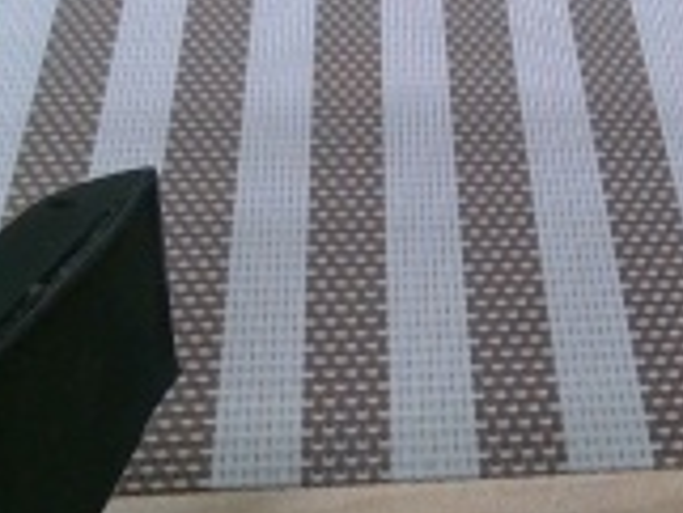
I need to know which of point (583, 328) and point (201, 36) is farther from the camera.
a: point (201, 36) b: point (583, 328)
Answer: a
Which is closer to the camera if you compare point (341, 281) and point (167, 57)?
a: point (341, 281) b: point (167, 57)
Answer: a
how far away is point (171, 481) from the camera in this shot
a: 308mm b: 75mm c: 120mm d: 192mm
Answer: c
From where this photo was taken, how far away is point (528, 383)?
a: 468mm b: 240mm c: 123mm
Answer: c
